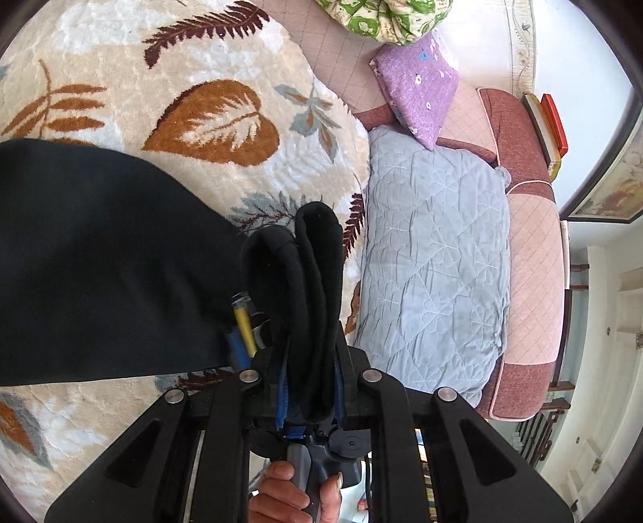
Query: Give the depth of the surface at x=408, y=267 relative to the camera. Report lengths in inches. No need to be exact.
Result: 17 inches
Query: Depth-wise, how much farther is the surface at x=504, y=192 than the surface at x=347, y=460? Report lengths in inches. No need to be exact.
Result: 12 inches
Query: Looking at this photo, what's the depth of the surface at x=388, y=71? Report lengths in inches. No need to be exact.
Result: 12 inches
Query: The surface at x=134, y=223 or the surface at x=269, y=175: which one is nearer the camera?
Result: The surface at x=134, y=223
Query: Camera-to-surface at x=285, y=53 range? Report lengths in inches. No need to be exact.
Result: 11 inches
